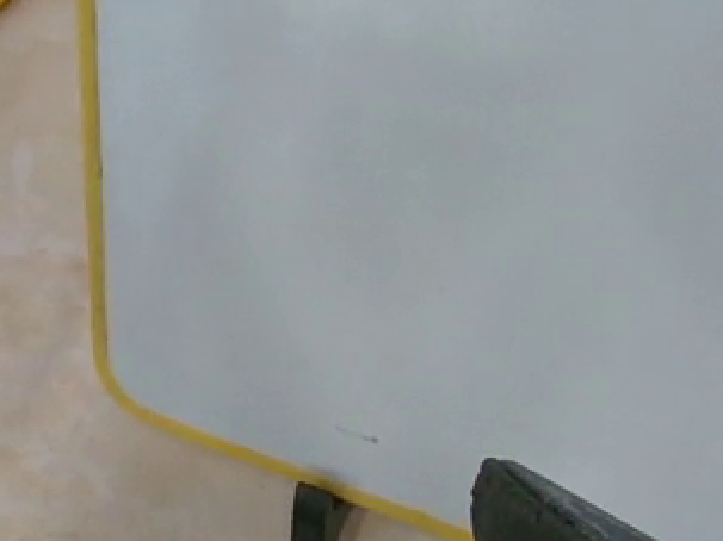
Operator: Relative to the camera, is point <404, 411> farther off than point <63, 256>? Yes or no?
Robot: No.
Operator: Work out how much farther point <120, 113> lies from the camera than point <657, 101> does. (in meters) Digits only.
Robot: 0.056
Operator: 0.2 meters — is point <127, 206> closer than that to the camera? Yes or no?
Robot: No.
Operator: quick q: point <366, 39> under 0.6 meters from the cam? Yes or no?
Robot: Yes.
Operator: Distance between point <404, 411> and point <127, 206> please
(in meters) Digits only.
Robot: 0.113
